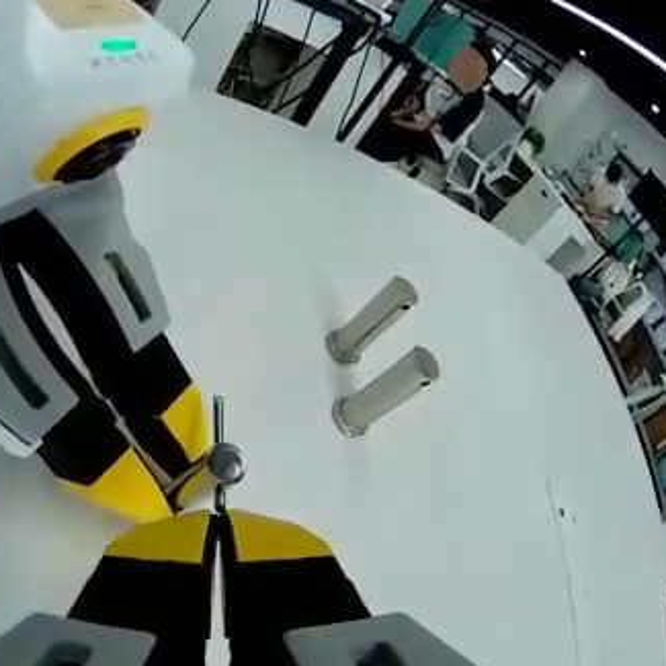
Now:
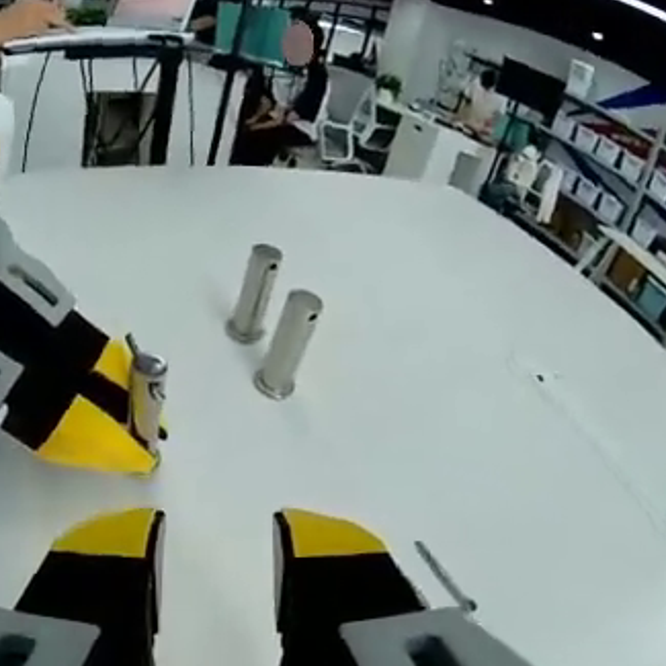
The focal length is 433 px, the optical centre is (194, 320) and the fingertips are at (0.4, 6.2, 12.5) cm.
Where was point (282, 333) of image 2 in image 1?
[385, 380]
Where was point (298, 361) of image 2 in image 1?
[386, 412]
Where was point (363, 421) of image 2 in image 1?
[412, 491]
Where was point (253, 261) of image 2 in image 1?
[386, 291]
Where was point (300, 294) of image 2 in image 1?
[422, 351]
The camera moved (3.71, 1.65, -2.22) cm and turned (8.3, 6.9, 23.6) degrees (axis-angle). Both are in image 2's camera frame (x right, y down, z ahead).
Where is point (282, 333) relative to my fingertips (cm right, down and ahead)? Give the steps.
Match in image 1: (385, 380)
Lens distortion: too large to triangulate
Depth by eye ≈ 23.5 cm
Right of the camera = (x - centre x) · depth / focal length = (282 - 194) · 23.5 / 433 = 4.8 cm
Down from the camera = (y - centre y) · depth / focal length = (333 - 320) · 23.5 / 433 = 0.7 cm
Offset = (right, down, depth) - fingertips = (4.8, 0.7, 23.5) - (0.4, 6.2, 12.5) = (4.4, -5.5, 11.0) cm
Between the fingers? no
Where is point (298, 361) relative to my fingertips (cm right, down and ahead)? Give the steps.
Match in image 1: (386, 412)
Lens distortion: too large to triangulate
Depth by eye ≈ 24.3 cm
Right of the camera = (x - centre x) · depth / focal length = (298 - 194) · 24.3 / 433 = 5.8 cm
Down from the camera = (y - centre y) · depth / focal length = (361 - 320) · 24.3 / 433 = 2.3 cm
Offset = (right, down, depth) - fingertips = (5.8, 2.3, 24.3) - (0.4, 6.2, 12.5) = (5.4, -3.9, 11.8) cm
Between the fingers? no
